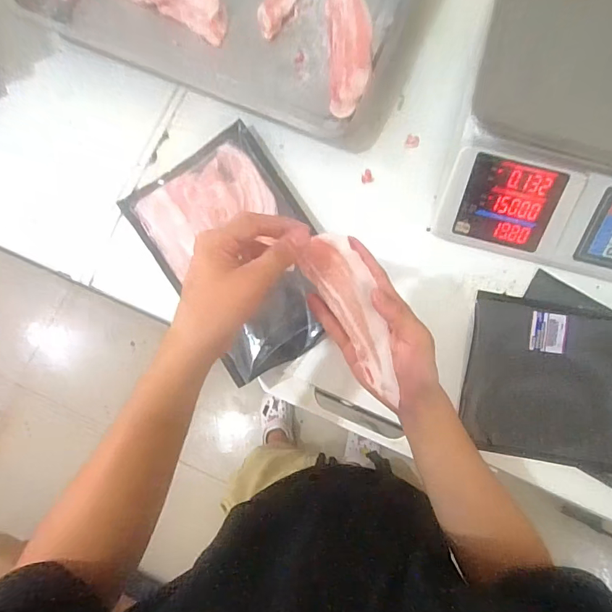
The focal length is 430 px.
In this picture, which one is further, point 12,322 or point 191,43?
point 12,322

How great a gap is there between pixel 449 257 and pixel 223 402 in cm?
123.2

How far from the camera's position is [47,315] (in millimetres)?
1818

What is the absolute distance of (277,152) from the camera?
24.60 inches

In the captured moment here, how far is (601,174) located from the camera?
47.7cm

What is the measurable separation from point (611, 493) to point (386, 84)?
1.984ft

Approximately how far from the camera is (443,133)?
1.943 feet

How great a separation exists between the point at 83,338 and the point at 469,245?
1.702 meters

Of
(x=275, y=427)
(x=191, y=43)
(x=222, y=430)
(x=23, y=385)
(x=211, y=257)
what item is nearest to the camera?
(x=211, y=257)

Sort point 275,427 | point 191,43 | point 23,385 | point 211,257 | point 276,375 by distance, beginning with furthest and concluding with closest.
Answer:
point 23,385 → point 275,427 → point 191,43 → point 276,375 → point 211,257

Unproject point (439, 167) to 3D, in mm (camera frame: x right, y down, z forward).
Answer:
(180, -182, 579)

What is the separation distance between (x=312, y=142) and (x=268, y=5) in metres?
0.204

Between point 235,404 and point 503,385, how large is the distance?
1.221m

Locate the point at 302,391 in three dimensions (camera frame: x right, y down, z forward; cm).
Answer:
(-0.4, 11.5, 55.7)

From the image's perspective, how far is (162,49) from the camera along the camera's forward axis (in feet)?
2.211

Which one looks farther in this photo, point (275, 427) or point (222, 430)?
point (222, 430)

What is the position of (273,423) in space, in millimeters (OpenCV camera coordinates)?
(-107, 407, 1453)

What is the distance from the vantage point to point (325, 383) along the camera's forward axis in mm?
553

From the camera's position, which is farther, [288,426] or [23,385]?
[23,385]

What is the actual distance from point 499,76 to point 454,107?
0.071m

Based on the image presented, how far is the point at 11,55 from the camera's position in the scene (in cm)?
68.6

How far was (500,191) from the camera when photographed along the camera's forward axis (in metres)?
0.516

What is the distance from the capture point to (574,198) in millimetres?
495
